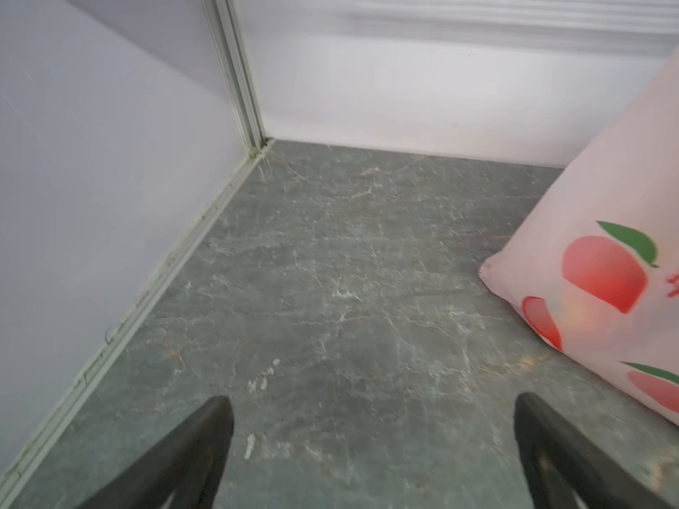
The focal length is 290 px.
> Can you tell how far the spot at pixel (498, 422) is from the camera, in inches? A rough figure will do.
The spot at pixel (498, 422) sits about 10 inches away.
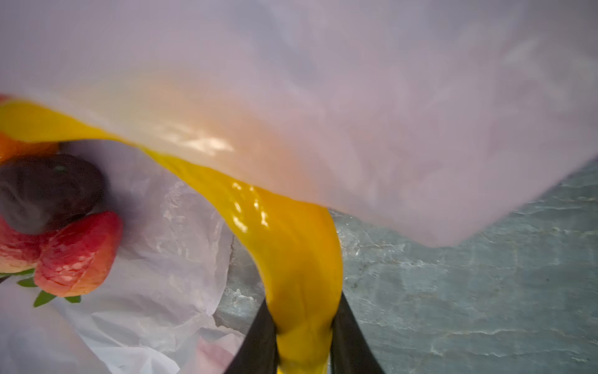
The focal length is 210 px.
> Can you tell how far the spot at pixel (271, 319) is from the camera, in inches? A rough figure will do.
The spot at pixel (271, 319) sits about 3 inches away.
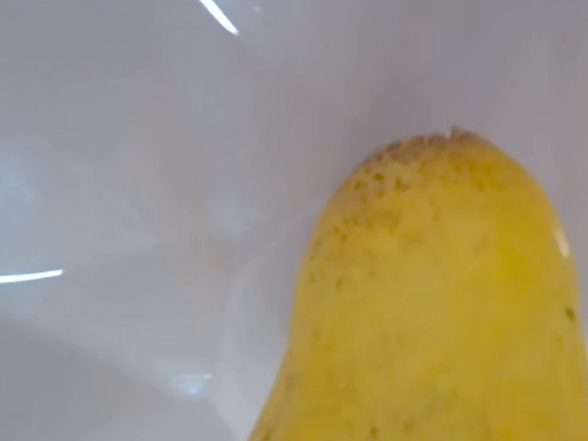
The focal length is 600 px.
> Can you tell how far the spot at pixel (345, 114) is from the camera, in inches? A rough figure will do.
The spot at pixel (345, 114) sits about 4 inches away.
